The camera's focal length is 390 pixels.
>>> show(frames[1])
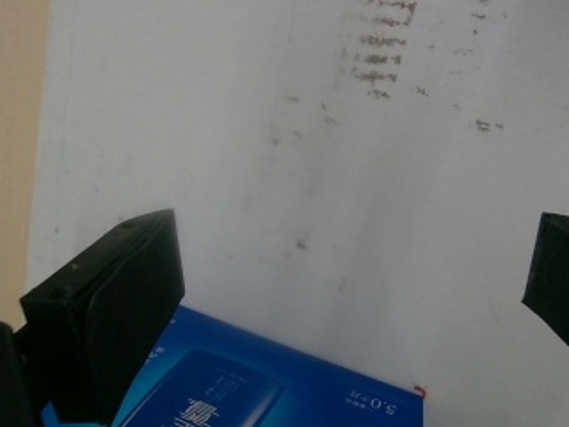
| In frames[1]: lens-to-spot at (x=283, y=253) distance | 0.284 meters |
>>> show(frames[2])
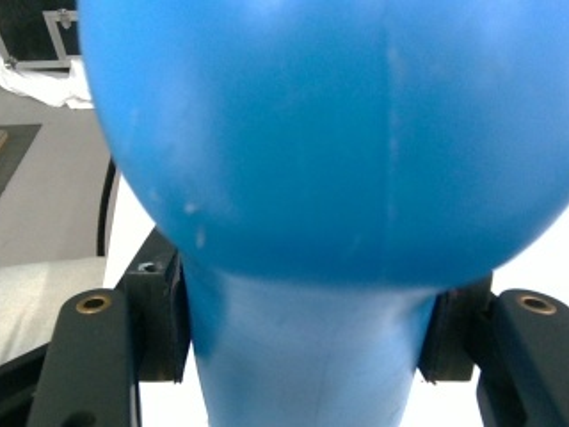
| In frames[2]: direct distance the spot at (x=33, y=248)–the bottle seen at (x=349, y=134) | 1.256 meters |
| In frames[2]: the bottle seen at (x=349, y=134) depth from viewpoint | 0.040 meters |
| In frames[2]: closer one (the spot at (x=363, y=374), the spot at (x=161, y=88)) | the spot at (x=161, y=88) |
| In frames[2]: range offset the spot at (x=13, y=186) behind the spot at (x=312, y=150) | 1.203 meters |
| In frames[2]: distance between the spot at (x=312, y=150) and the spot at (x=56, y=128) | 1.776 meters |
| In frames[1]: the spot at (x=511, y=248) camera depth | 0.234 meters |
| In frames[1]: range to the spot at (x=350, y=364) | 0.280 meters |
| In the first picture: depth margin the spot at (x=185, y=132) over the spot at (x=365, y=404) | 0.050 meters |
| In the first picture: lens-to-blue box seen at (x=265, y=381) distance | 0.249 meters |
